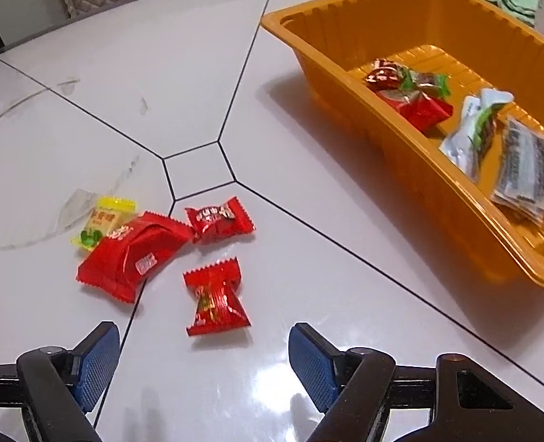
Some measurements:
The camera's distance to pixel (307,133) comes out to 322mm.
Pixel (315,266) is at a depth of 254mm.
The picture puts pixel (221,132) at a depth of 329mm.
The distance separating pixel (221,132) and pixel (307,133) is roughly 68mm.
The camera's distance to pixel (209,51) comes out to 403mm.
